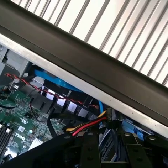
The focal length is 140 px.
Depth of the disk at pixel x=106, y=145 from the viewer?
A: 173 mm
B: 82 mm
A
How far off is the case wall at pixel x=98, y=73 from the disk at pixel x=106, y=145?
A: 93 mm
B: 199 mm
A
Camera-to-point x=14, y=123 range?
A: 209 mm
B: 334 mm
B
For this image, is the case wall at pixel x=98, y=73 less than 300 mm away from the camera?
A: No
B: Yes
B
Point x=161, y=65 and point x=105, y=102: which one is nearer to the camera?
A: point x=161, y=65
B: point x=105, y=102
B
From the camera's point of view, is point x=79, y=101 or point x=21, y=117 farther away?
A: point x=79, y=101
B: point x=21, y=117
B
